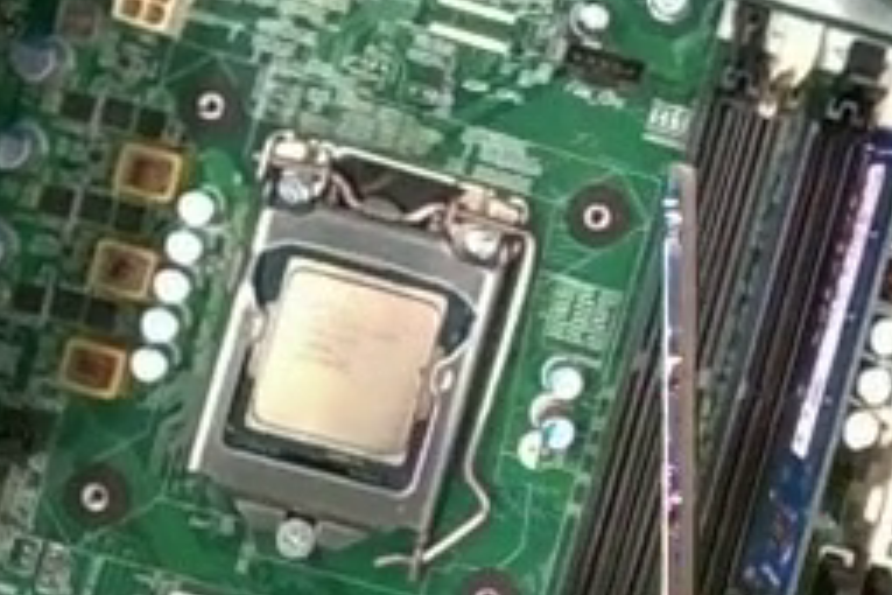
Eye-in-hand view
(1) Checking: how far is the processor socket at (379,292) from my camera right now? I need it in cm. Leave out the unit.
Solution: 25.5
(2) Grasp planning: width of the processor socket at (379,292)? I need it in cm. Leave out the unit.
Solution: 4.9
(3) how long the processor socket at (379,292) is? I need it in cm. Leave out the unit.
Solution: 6.9
